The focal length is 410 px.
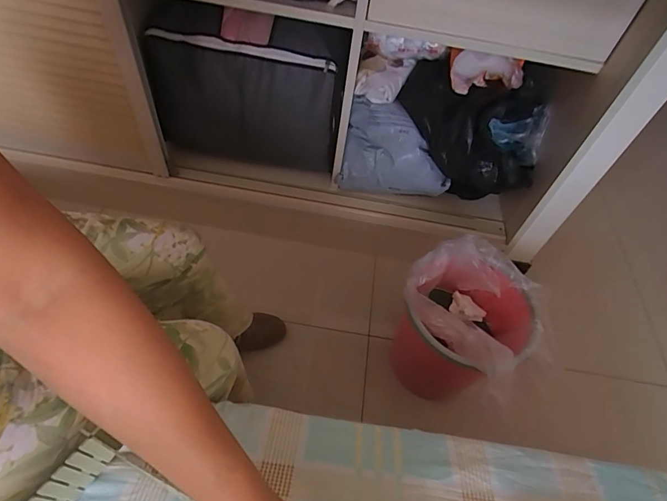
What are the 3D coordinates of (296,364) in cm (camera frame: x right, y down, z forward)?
(-9.3, 29.1, 103.4)

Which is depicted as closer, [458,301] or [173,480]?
[173,480]

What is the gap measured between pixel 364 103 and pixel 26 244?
928 millimetres

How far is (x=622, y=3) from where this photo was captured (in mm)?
615

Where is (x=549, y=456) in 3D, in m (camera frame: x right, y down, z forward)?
(0.235, 0.224, 0.438)

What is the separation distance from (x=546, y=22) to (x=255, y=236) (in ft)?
2.745

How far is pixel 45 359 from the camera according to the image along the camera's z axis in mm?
237

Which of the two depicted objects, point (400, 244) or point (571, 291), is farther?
point (571, 291)

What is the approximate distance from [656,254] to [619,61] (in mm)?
924

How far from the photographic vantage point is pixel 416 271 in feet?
2.522

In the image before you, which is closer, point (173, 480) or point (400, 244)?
point (173, 480)

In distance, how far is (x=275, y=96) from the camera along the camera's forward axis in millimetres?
972

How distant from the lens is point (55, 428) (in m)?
0.353

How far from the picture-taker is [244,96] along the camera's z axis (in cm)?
97.8

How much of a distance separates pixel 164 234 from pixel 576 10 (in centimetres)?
71.4

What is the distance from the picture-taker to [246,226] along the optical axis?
1149 millimetres

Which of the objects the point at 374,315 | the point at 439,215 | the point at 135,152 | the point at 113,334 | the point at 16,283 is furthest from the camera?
the point at 374,315

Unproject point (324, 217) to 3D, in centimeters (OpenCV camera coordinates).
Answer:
(-2.5, -8.5, 107.0)

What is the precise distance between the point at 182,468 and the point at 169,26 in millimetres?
873

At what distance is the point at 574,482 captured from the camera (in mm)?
418

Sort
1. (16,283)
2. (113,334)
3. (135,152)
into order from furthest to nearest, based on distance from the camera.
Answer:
(135,152) > (113,334) > (16,283)

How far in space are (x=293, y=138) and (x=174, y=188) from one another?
34.1cm

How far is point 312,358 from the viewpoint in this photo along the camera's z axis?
1.030 meters
